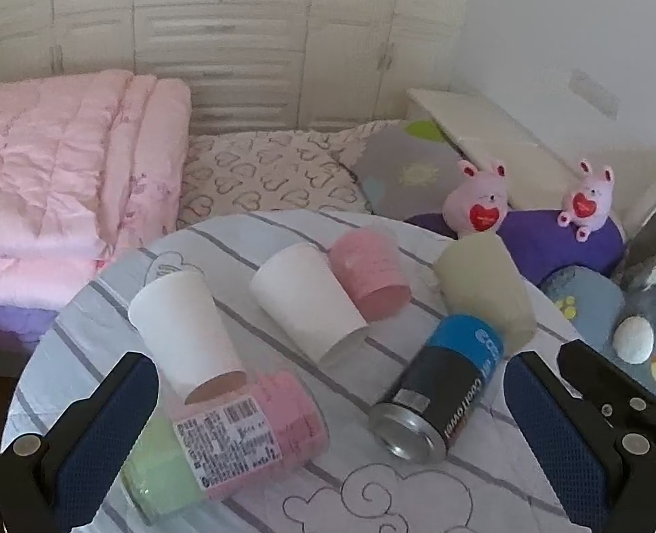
How far into the scene is the spot at pixel x=572, y=179, counting from the camera? (in centimetres) Answer in JSON.
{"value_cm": 121}
What's the depth of the spot at pixel x=57, y=40 in this frame? (in centimetres) Answer in JSON.
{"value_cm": 139}
Farther one, the spot at pixel x=35, y=59 or the spot at pixel x=586, y=303? Answer in JSON.
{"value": "spot at pixel x=35, y=59"}
Find the distance between the spot at pixel x=146, y=450 and the camera. (in centimetres) Answer in JSON.
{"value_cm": 21}
What is the true 3D distance from the spot at pixel x=82, y=28 to the spot at pixel x=7, y=117? (in centimetres) Answer in JSON.
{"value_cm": 80}
Let me know the depth of the spot at pixel x=82, y=28. (in centimetres) Answer in JSON.
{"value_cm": 139}
